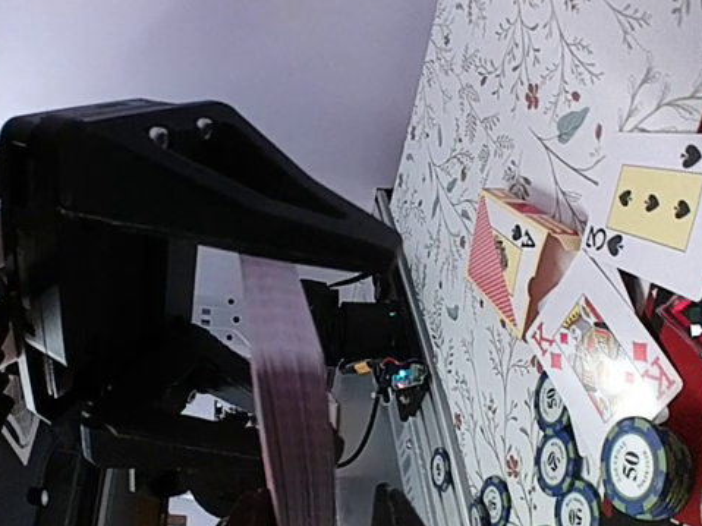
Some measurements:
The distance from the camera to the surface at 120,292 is 0.137 metres.
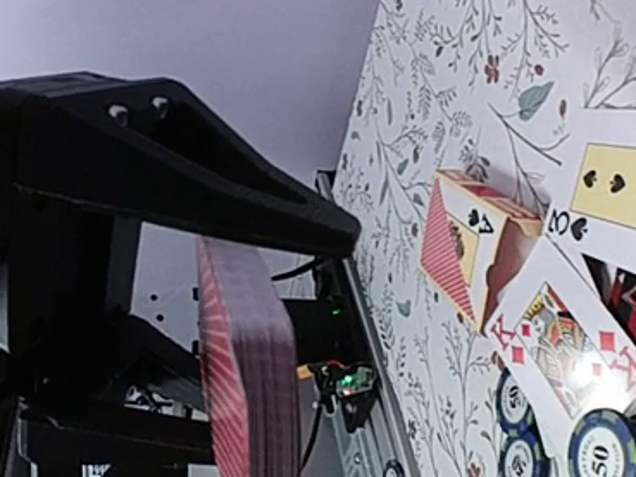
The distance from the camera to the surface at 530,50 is 0.290 metres.
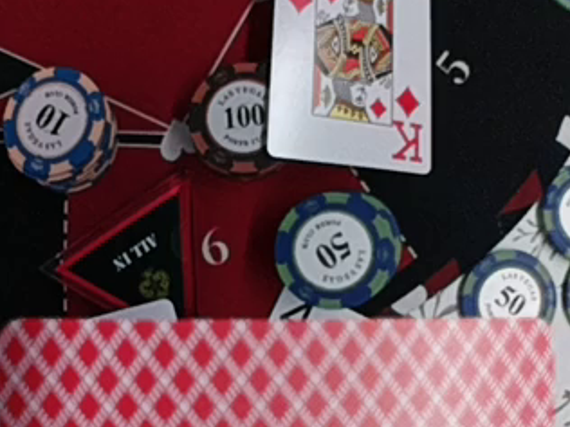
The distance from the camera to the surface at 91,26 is 0.235 metres.
